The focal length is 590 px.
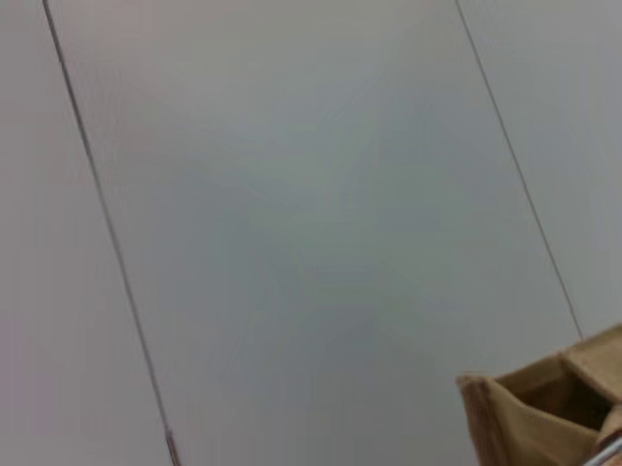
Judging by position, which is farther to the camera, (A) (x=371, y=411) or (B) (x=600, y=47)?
(B) (x=600, y=47)

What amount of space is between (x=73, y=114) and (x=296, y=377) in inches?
9.15

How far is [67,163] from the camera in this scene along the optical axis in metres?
0.382

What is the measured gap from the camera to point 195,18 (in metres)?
0.444

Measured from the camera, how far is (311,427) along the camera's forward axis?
41.3 centimetres

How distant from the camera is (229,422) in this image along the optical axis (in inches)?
15.30

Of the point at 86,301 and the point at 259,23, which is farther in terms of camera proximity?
the point at 259,23

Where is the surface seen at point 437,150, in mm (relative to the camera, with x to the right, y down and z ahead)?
(118, -75, 524)

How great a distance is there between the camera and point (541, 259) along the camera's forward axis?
0.552m

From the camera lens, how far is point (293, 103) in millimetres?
466

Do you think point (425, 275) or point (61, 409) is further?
point (425, 275)

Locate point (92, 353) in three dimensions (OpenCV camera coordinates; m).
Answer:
(-0.128, 0.072, 0.362)

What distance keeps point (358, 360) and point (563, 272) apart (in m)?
0.243

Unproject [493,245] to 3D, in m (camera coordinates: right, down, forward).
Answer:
(0.167, 0.008, 0.528)

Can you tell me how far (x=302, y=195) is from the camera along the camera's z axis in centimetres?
45.2

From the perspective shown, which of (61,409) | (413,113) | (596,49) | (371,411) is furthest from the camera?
(596,49)

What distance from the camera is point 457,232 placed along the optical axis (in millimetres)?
512

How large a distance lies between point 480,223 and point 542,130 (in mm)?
140

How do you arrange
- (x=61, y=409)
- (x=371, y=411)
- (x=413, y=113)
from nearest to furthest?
(x=61, y=409), (x=371, y=411), (x=413, y=113)

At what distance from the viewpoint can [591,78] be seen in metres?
0.650

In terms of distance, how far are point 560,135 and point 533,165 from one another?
0.191 ft

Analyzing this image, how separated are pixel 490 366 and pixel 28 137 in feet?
1.272

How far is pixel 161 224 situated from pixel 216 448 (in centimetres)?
15.0
